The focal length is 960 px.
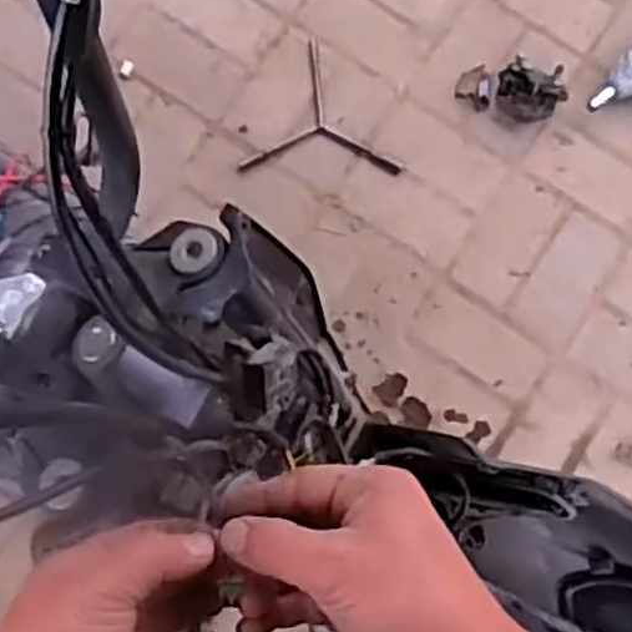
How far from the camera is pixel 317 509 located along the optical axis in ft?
1.35

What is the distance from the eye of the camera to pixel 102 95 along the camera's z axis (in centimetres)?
50.7

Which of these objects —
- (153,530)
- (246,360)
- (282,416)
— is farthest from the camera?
(282,416)

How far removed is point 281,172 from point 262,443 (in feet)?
2.73

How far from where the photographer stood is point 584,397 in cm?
143.4

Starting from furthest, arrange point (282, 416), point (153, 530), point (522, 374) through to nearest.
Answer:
point (522, 374)
point (282, 416)
point (153, 530)

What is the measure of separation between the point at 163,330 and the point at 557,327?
0.99 m

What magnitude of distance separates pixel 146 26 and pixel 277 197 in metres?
0.33

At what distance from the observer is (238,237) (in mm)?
581

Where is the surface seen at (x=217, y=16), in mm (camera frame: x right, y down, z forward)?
(-151, -454, 1494)

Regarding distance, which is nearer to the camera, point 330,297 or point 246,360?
point 246,360

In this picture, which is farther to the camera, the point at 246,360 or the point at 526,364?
the point at 526,364

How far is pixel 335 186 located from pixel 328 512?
1.09 m

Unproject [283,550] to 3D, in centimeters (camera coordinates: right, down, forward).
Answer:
(-1.3, 9.6, 38.8)

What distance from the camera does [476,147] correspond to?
1473mm

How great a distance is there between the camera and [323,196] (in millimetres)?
1458

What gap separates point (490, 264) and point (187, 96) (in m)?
0.52

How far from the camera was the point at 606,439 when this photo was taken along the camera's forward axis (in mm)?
1435

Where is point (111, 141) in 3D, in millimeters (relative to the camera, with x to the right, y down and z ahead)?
(-113, -96, 535)

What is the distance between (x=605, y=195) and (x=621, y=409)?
325 millimetres

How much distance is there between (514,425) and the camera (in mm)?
1417

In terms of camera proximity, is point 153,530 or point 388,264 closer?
point 153,530

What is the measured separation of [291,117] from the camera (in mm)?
1472
